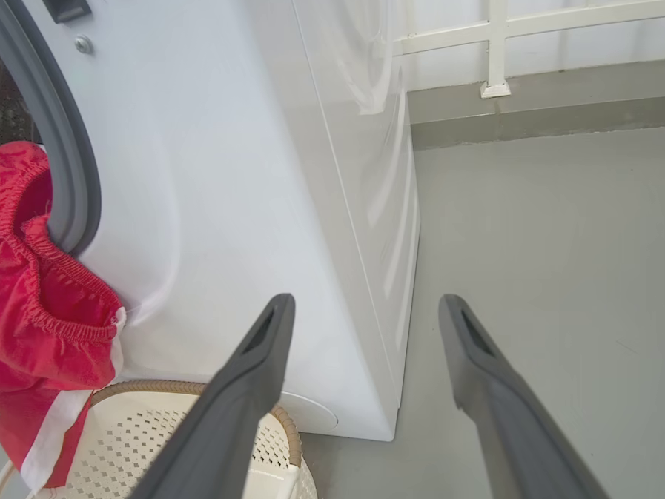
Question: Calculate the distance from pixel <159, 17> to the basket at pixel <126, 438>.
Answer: 46.5 centimeters

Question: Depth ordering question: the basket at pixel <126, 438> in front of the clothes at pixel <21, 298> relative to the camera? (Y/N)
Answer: N

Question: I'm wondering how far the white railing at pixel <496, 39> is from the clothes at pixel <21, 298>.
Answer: 102.1 centimeters

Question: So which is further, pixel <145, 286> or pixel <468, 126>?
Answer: pixel <468, 126>

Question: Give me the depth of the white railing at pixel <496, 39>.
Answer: 85.6 centimeters

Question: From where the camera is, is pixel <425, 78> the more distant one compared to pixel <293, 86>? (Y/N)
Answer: Y

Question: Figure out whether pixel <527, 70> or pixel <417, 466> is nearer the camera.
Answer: pixel <417, 466>

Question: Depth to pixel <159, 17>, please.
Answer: 15.2 centimeters

